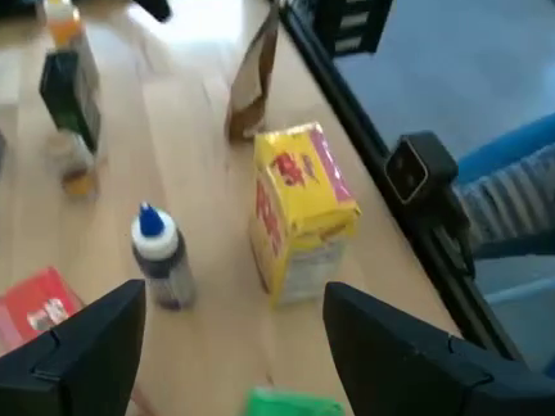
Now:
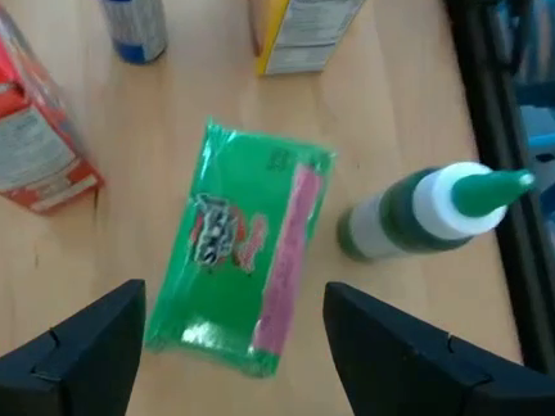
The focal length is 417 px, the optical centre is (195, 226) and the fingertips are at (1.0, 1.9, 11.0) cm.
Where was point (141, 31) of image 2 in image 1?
[177, 292]
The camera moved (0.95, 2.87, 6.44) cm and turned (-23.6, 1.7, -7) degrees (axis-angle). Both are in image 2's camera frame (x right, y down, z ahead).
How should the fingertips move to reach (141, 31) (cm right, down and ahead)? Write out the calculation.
Same point in image 1: (177, 292)
Lens distortion: small
With the camera's turn undone = (177, 292) rotated by (23.6, -1.7, 7) degrees = (167, 114)
Parallax in y = 114 − 31 = 83 px
Pixels from centre = 114 − 226 = -112 px
Depth = (focal length × move down − pixels from centre × move ahead) ÷ parallax = (417 × 2.87 − (-112) × 6.44) ÷ 83 = (1196.79 − (-721.28)) ÷ 83 = 1918.07 ÷ 83 = 23.1 cm
Right of the camera = (x − centre x) × depth ÷ focal length = (141 − 195) × 23.1 ÷ 417 = -3.0 cm
Down from the camera = (y − centre y) × depth ÷ focal length = (31 − 226) × 23.1 ÷ 417 = -10.8 cm
Offset = (right, down, depth) − fingertips = (-3.0, -10.8, 23.1) − (1.0, 1.9, 11.0) = (-4.0, -12.7, 12.1) cm
Is that point where the fingertips would close? no
